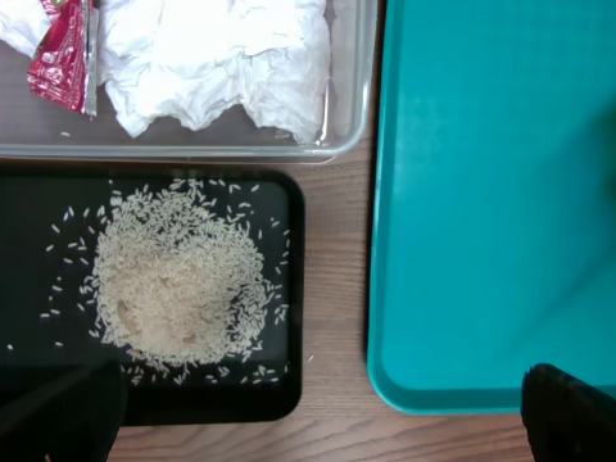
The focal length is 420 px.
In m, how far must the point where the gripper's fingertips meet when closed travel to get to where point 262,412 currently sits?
0.28

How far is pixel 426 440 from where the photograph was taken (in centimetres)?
36.7

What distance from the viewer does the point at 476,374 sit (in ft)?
1.18

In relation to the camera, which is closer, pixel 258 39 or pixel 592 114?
pixel 258 39

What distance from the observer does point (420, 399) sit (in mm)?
355

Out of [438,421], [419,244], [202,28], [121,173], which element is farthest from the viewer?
[438,421]

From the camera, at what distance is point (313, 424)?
0.36 meters

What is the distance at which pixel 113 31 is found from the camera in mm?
277

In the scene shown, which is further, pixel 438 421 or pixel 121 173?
pixel 438 421

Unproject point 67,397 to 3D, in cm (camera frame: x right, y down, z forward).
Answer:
(-4.3, 3.0, 7.6)

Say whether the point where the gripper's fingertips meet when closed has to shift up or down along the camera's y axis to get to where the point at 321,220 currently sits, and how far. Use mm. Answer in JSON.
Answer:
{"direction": "up", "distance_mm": 43}

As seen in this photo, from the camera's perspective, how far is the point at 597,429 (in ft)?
0.22

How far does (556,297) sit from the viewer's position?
35.2 centimetres

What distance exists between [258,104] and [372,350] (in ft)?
0.70

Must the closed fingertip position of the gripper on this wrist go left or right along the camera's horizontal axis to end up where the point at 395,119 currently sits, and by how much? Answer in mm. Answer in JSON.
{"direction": "right", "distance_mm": 65}

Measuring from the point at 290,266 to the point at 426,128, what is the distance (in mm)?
153

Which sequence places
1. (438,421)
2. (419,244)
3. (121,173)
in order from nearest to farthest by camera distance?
(121,173), (419,244), (438,421)

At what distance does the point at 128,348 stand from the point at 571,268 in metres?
0.38

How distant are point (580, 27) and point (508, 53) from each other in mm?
63

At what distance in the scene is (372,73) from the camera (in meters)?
0.32

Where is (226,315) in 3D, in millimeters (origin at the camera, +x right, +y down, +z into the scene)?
(-65, 67, 336)

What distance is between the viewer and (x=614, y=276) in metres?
0.35

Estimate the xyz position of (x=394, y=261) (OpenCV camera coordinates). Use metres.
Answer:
(0.071, 0.025, 0.339)

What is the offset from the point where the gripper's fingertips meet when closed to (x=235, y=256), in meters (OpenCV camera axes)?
(-0.060, -0.015, 0.234)

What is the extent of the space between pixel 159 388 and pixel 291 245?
15.9 centimetres

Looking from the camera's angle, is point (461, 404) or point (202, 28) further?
point (461, 404)

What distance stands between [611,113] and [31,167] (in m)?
0.45
